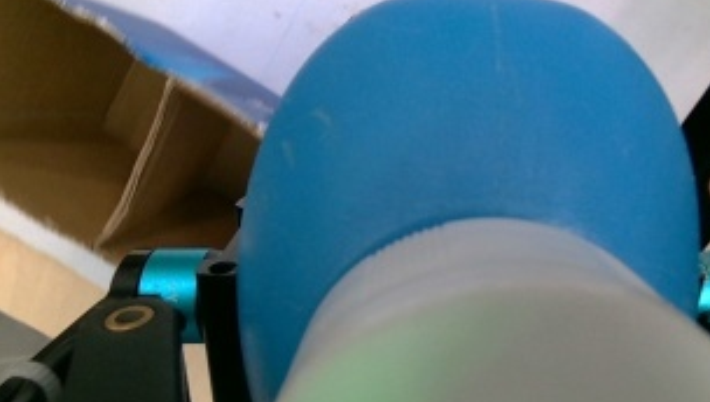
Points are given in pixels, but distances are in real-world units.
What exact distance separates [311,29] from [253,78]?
0.194ft

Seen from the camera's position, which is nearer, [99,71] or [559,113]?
[559,113]

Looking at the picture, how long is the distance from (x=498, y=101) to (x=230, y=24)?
35.6 cm

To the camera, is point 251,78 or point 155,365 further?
point 251,78

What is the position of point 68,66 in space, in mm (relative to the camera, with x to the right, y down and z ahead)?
(-185, -87, 340)

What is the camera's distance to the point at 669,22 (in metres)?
0.37

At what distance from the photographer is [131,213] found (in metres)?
0.28

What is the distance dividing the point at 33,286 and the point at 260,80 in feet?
0.96

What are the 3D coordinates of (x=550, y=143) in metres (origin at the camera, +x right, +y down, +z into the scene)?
(0.031, -0.009, 0.079)

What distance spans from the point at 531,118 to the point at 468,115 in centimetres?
1.0

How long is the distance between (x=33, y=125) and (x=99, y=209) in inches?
3.22

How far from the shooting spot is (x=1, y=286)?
0.48 meters

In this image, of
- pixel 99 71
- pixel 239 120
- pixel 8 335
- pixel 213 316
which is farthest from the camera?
pixel 8 335

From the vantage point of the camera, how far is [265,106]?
0.30 m

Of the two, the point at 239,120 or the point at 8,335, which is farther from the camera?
the point at 8,335

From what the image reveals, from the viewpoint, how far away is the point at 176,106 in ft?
0.86

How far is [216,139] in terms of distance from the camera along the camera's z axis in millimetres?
379

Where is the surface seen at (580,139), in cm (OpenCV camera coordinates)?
(3.7, -1.0, 8.0)

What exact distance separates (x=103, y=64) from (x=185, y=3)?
76 millimetres

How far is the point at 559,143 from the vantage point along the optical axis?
0.08 meters

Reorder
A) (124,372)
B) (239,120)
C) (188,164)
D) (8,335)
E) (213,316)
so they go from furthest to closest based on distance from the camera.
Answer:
(8,335) → (188,164) → (239,120) → (213,316) → (124,372)

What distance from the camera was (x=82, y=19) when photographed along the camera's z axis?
327 mm

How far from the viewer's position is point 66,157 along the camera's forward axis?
13.21 inches
